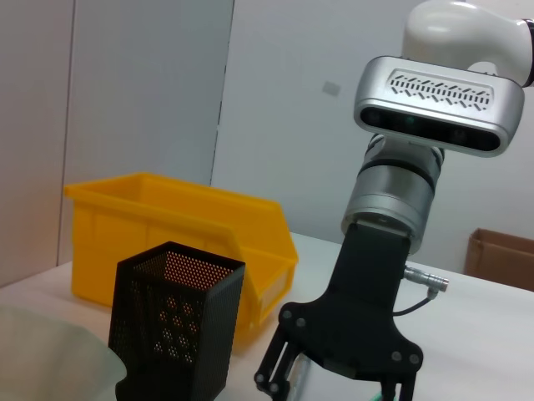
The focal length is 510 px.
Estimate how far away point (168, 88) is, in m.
0.772
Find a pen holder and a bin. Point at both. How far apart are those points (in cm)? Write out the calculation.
Pen holder: at (174, 327), depth ≈ 35.5 cm
Bin: at (168, 225), depth ≈ 48.1 cm
Gap in the image plane ≈ 7.1 cm
Depth gap = 48.1 − 35.5 = 12.6 cm
Distance = √(gap in the image plane² + depth gap²) = √(7.1² + 12.6²) = 14.5 cm
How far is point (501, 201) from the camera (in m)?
2.825
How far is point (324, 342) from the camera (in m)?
0.316
